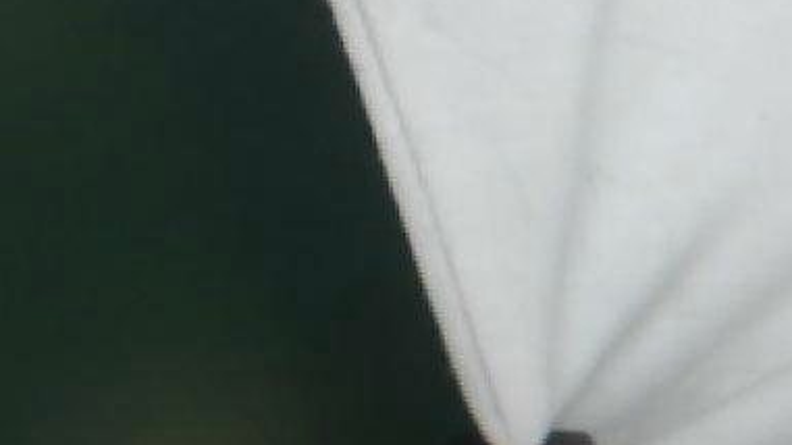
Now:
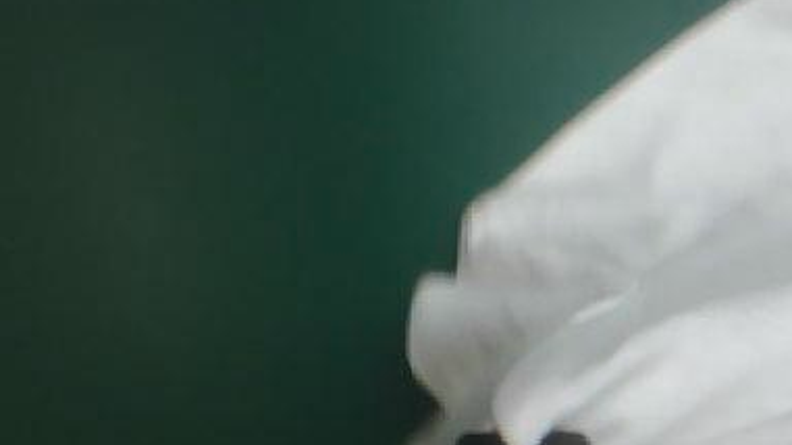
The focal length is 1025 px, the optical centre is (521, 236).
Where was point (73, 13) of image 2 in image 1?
out of view
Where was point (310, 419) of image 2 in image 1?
out of view
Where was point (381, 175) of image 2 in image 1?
out of view
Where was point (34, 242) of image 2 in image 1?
out of view
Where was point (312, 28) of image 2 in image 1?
out of view
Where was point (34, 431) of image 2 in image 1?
out of view
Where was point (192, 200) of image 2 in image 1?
out of view
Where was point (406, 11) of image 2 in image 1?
out of view
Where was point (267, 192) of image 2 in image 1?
out of view
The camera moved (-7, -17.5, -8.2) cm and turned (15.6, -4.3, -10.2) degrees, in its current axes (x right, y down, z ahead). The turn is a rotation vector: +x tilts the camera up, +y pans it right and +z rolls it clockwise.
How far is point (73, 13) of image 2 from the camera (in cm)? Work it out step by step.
Match in image 1: out of view, so can't triangulate
Depth by eye ≈ 42.3 cm
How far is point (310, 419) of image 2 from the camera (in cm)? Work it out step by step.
Match in image 1: out of view, so can't triangulate
Depth by eye ≈ 36.2 cm
